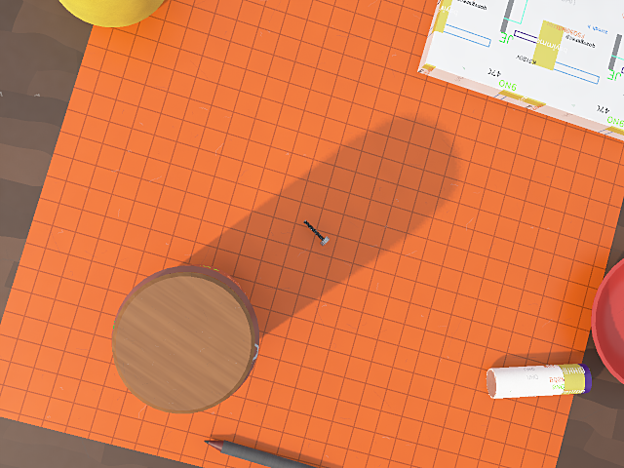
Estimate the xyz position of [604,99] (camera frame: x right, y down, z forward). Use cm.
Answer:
(20.9, -9.6, 50.9)

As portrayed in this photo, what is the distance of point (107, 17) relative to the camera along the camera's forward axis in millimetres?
470

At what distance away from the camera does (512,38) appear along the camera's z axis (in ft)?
1.650

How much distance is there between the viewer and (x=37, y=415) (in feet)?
1.562

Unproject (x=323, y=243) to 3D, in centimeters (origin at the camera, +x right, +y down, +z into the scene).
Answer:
(0.8, 0.6, 49.7)

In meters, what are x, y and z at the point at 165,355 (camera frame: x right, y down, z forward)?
(-0.070, 0.058, 0.337)

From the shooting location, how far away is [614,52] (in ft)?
1.679

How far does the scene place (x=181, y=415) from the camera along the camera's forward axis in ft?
1.599

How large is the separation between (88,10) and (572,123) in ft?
1.148

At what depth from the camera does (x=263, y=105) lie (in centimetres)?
50.2

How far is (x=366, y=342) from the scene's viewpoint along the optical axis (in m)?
0.504

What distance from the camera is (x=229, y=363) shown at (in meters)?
0.341

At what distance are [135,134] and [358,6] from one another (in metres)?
0.184

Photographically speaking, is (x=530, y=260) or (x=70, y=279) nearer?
(x=70, y=279)

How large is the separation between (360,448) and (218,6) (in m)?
0.327

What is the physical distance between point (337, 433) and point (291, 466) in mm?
40

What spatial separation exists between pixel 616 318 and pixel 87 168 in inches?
15.52

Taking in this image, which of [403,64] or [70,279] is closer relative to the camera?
[70,279]

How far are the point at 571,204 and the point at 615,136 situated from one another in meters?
0.060

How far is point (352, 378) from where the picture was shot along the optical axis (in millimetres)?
502
